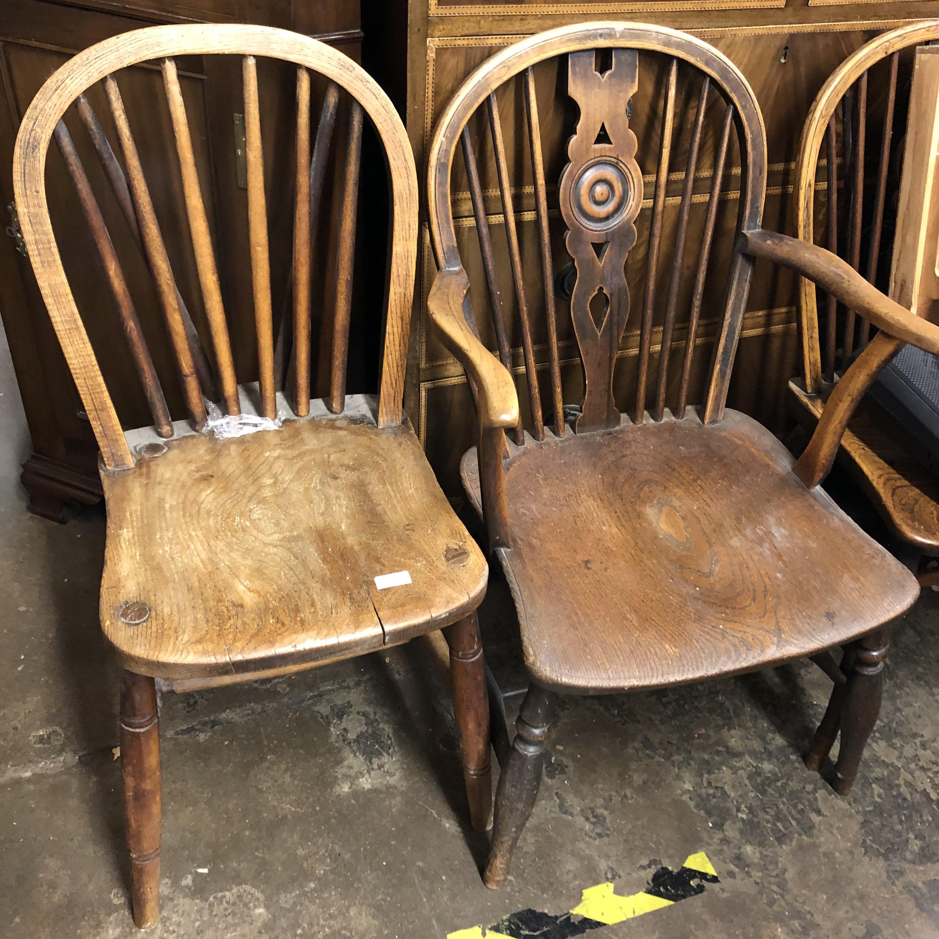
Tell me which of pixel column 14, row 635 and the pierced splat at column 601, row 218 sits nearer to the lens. the pierced splat at column 601, row 218
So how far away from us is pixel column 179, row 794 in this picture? about 147.5 centimetres
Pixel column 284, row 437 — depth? about 141.3 centimetres
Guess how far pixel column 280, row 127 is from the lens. about 145.8 centimetres
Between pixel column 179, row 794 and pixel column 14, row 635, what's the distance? about 35.4 centimetres
